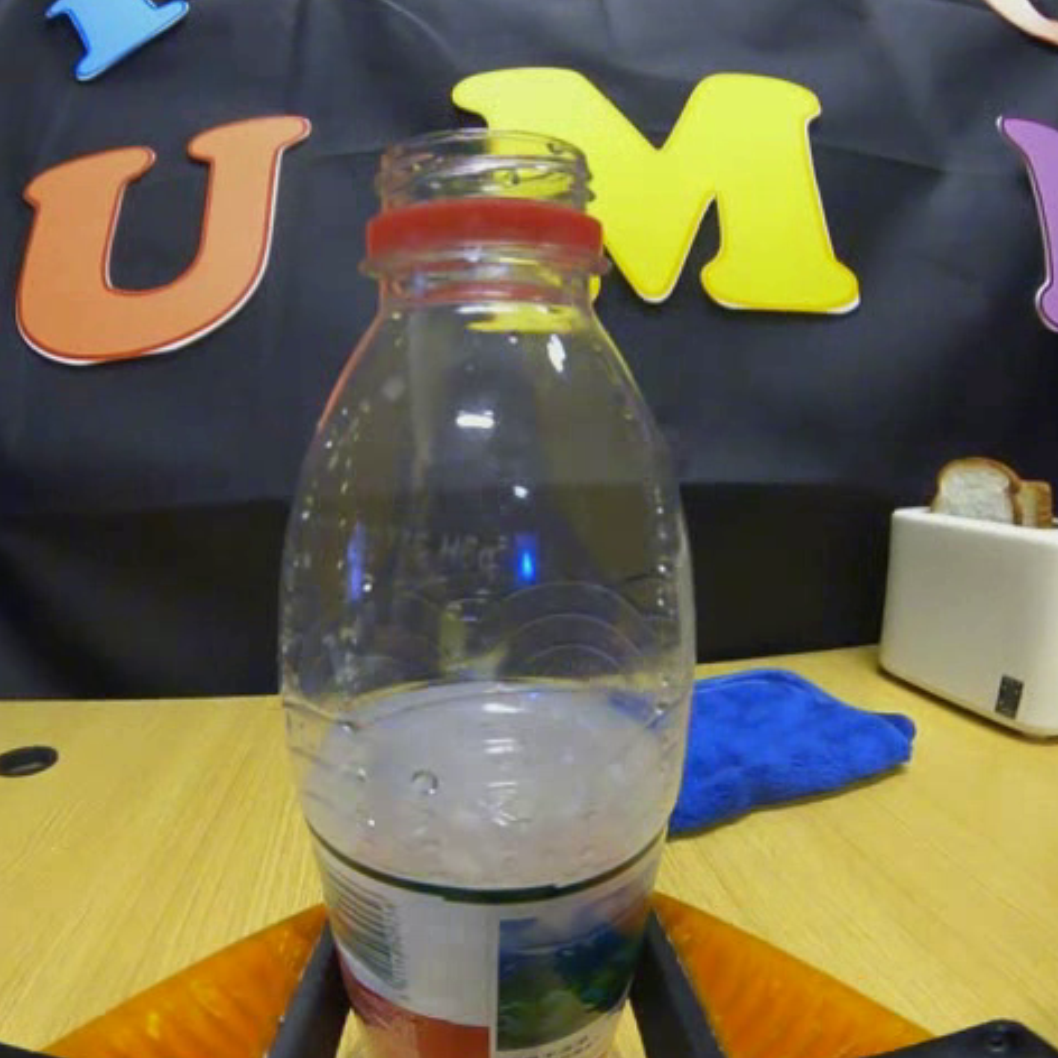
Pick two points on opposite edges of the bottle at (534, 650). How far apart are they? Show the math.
True size ~ 5.7 cm
Edge pixels: (281, 650), (691, 650)
Size in the image = 691 - 281 = 410 px
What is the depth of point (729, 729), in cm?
38.7
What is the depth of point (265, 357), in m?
0.498
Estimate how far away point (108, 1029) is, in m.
0.083
